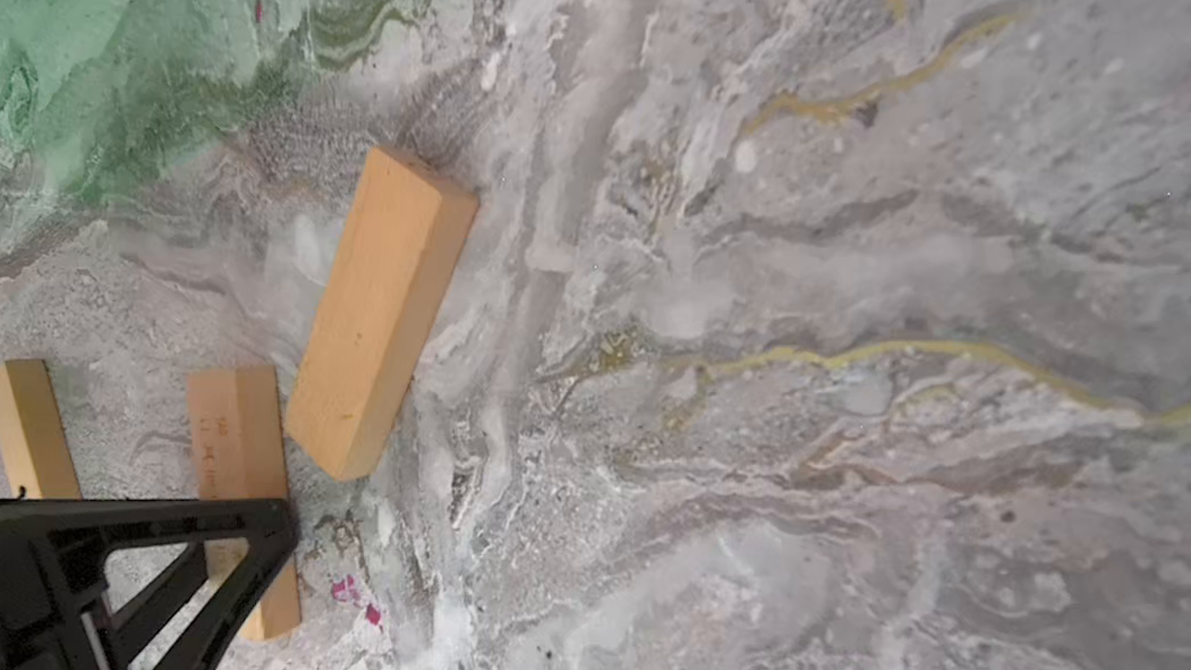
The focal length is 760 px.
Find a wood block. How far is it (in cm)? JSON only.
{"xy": [414, 212], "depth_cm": 17.1}
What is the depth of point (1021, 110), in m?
0.119
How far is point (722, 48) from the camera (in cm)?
14.3
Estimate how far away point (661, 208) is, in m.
0.153
